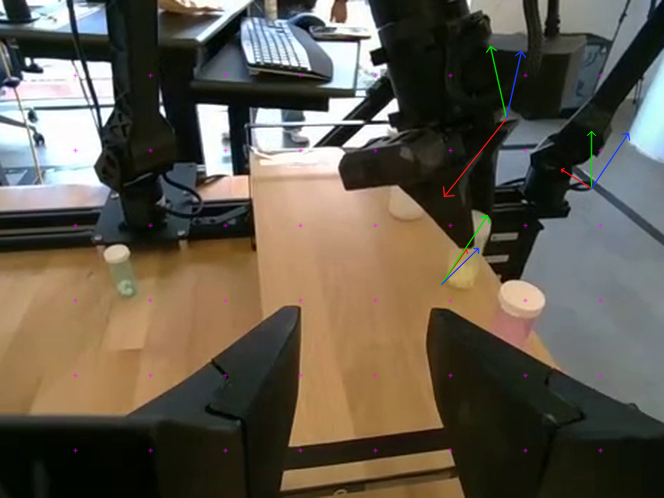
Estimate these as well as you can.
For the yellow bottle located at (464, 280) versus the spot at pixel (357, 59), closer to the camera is the yellow bottle located at (464, 280).
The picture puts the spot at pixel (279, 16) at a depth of 1.433 metres.
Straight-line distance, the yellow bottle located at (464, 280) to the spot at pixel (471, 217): 0.074 metres.
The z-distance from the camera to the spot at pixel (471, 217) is 0.322 metres.
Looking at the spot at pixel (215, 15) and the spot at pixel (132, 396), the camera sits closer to the spot at pixel (132, 396).
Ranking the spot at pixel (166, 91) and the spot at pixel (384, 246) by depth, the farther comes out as the spot at pixel (166, 91).
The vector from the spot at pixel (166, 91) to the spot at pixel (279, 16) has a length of 0.607 metres.
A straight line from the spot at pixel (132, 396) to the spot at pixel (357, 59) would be 0.990 metres long.
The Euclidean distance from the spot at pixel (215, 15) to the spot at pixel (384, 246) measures 0.947 metres.
